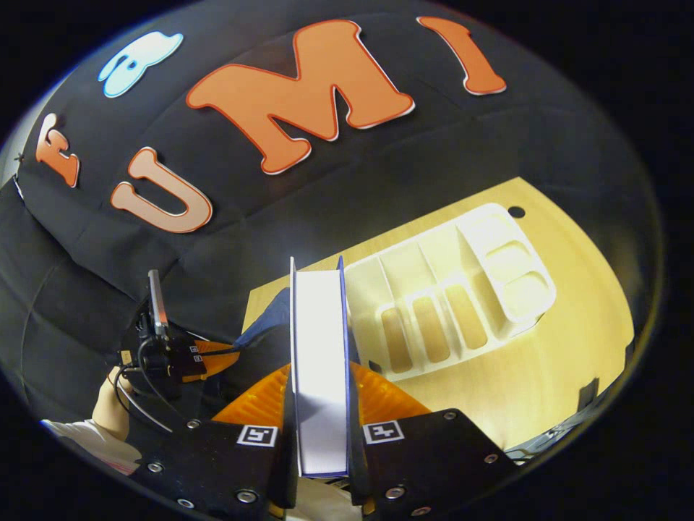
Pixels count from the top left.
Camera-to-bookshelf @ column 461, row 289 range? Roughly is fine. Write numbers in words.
Fifty-one centimetres
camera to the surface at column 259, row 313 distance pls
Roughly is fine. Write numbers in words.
Seventy-two centimetres
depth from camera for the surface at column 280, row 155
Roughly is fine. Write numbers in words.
Forty-two centimetres
